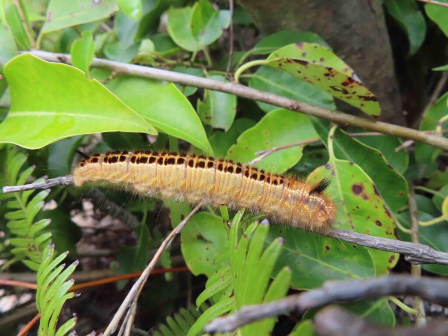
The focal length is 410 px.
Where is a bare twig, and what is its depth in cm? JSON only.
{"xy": [413, 266], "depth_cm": 11.1}
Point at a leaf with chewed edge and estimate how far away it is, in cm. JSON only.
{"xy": [358, 204], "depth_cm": 11.2}
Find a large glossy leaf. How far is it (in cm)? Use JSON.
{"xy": [325, 73], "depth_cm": 10.9}
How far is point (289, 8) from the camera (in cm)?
12.7
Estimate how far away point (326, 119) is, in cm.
12.2
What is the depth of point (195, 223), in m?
0.124
